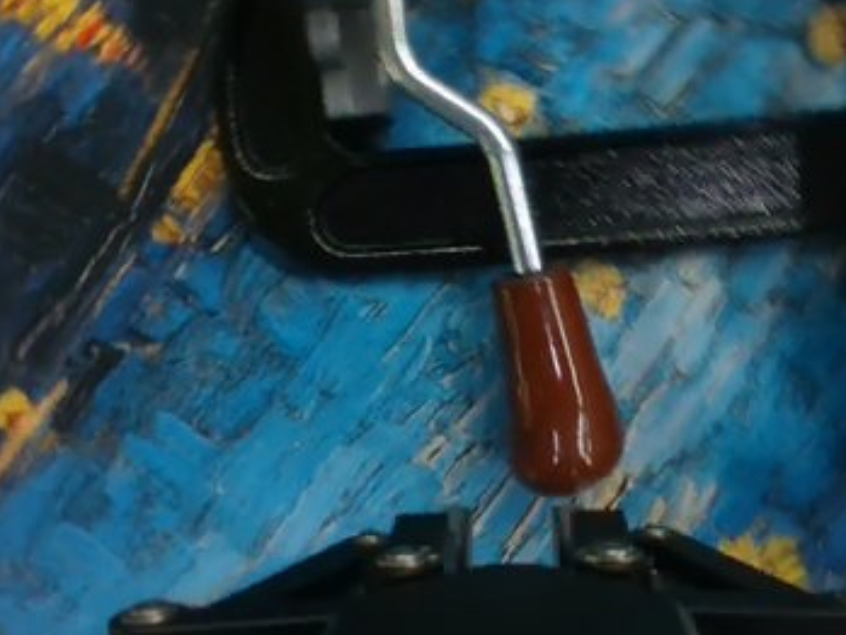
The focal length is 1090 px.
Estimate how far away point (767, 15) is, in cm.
41.7
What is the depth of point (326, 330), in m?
0.40
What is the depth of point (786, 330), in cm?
40.4
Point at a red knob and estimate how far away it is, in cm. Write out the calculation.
Location: (566, 430)
Endpoints: (551, 270), (571, 492)
Size in the image = √((571 − 551)² + (492 − 270)²) = 223 px
Real size ≈ 7.3 cm
Depth = focal length × real size / size in the image = 1090 × 7.3 / 223 = 35.7 cm
